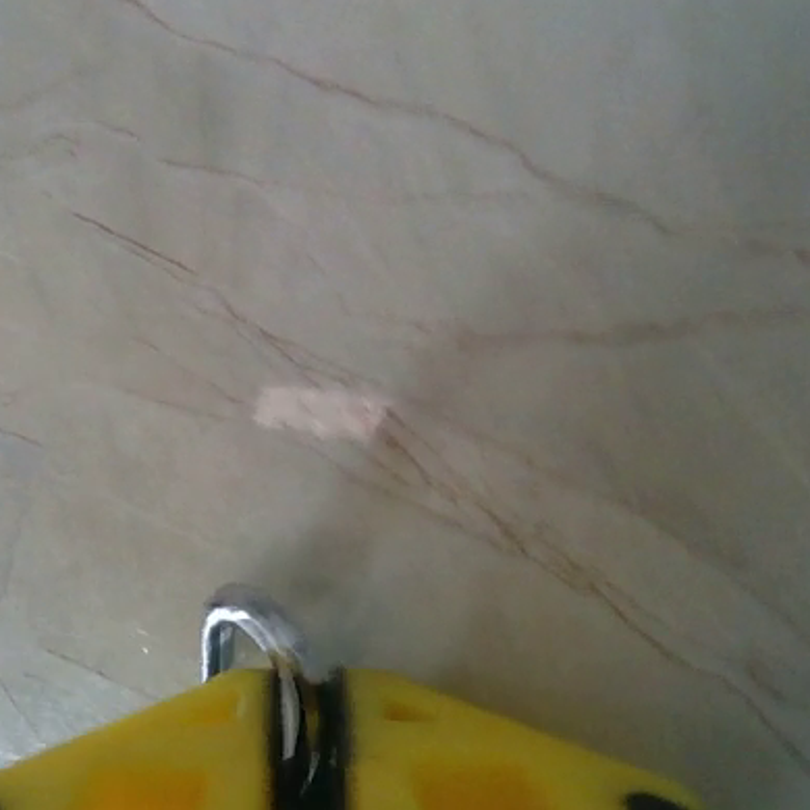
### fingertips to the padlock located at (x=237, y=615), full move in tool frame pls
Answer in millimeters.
Left by 8 millimetres / up by 6 millimetres / forward by 10 millimetres

